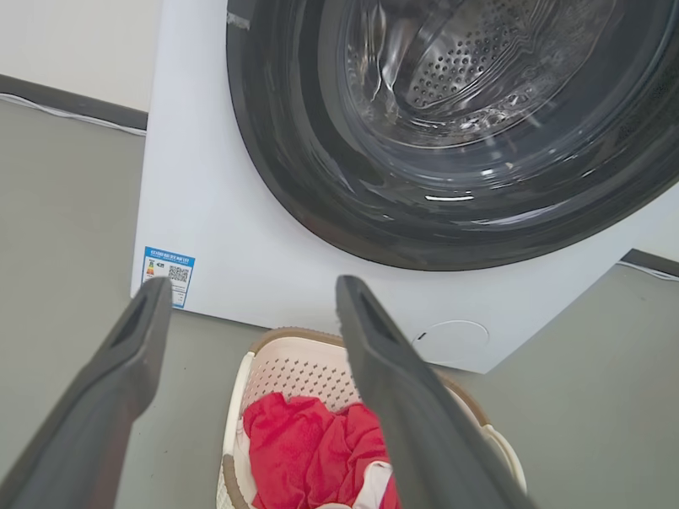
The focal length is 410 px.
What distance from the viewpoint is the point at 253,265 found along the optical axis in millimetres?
581

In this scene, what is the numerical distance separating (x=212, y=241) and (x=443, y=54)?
1.168ft

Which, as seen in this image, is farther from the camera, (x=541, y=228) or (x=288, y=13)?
(x=541, y=228)

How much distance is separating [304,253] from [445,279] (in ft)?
0.650

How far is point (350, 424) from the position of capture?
541mm

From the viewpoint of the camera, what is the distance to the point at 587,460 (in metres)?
0.762

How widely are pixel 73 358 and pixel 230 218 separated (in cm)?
27.8

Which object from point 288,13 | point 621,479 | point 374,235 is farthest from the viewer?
point 621,479

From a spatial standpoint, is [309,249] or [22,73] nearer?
[309,249]

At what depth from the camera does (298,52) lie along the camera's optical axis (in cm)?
40.6

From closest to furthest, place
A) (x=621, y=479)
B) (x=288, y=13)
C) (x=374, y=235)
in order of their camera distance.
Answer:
(x=288, y=13) < (x=374, y=235) < (x=621, y=479)

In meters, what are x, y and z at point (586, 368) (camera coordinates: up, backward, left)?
(-0.242, -0.966, -0.515)

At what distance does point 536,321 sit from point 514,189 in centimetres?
24.1

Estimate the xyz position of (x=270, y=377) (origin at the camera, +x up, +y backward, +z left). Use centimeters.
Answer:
(-16.6, -55.0, 9.4)

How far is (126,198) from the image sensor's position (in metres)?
0.757

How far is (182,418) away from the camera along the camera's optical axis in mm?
508

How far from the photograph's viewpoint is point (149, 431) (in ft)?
1.565

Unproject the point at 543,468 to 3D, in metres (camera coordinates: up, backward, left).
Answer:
(-0.338, -0.705, -0.318)

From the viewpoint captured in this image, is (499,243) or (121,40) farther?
(121,40)

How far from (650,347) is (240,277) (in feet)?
3.564

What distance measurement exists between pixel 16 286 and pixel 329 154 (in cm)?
47.5

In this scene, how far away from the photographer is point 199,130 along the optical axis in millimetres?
456

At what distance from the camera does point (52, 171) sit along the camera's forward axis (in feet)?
2.351
